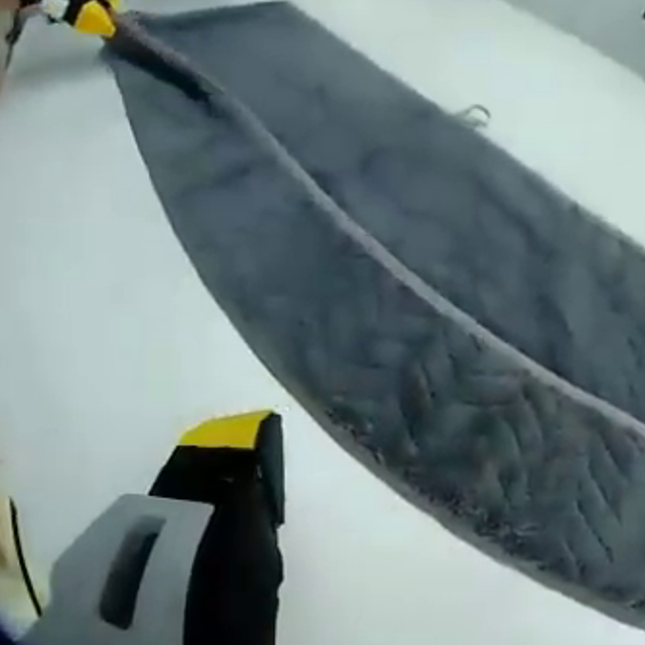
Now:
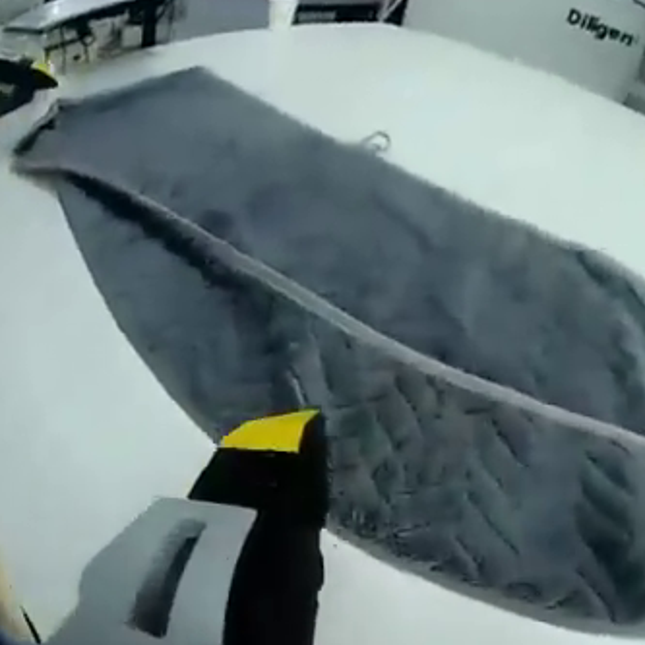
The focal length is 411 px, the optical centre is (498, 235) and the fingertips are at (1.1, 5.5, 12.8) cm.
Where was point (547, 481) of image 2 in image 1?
[641, 498]
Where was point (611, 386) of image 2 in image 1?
out of view
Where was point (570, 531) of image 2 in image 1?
out of view
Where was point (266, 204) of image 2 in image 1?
[372, 167]
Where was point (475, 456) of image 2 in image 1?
[586, 467]
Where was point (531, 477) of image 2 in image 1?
[630, 493]
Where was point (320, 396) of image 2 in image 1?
[448, 392]
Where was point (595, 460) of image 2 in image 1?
out of view
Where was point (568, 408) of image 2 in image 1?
out of view
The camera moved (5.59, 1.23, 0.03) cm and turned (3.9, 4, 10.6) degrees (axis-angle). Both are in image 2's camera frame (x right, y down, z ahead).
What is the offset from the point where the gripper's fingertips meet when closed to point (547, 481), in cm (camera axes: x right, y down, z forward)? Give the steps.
Match in image 1: (641, 498)
Lens distortion: too large to triangulate
Depth: about 15.4 cm
Right of the camera: about 2.1 cm
Down from the camera: about 10.6 cm
From the fingertips = (right, down, depth) - fingertips = (2.1, 10.6, 15.4) - (1.1, 5.5, 12.8) = (1.0, 5.1, 2.6) cm
Is that point where the fingertips would close? no
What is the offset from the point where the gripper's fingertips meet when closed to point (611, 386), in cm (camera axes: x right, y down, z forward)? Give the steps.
Match in image 1: out of view, so can't triangulate
Depth: about 20.9 cm
Right of the camera: about 6.2 cm
Down from the camera: about 8.3 cm
From the fingertips = (right, down, depth) - fingertips = (6.2, 8.3, 20.9) - (1.1, 5.5, 12.8) = (5.1, 2.8, 8.1) cm
Is that point where the fingertips would close? no
